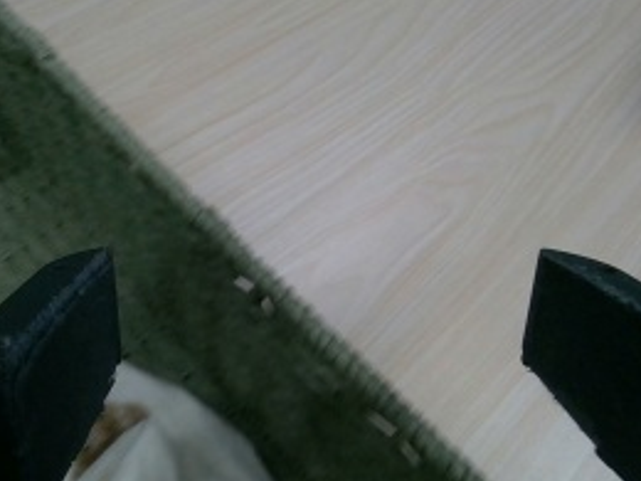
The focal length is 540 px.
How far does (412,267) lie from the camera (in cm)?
29.0

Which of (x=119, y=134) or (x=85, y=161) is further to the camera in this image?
(x=85, y=161)

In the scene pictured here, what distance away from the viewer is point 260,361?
0.174 metres

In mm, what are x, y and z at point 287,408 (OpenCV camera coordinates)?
(-12, 57, 181)

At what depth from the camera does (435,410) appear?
9.91 inches

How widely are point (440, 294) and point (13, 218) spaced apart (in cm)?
22.7

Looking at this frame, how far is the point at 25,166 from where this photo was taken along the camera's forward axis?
0.927 feet

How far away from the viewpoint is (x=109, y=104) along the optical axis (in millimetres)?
323

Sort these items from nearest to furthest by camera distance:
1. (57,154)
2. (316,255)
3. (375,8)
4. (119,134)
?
(119,134), (57,154), (316,255), (375,8)

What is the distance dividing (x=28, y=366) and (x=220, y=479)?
14.6 centimetres

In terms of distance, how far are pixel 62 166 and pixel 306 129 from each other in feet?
0.498

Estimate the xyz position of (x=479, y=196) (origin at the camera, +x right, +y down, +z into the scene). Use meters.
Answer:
(0.092, -0.026, 0.323)

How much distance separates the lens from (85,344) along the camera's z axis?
79mm

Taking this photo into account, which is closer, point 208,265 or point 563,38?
point 208,265

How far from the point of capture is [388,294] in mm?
280

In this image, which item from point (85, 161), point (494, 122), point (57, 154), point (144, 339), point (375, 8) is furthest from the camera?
point (375, 8)

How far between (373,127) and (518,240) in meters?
0.110

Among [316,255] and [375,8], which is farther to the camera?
[375,8]

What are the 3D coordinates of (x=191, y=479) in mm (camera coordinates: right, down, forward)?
(-46, 85, 185)

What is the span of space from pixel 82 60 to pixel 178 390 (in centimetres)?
24.5

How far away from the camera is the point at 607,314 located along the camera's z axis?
8.1 cm

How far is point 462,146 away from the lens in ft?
1.124

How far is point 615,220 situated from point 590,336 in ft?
0.906
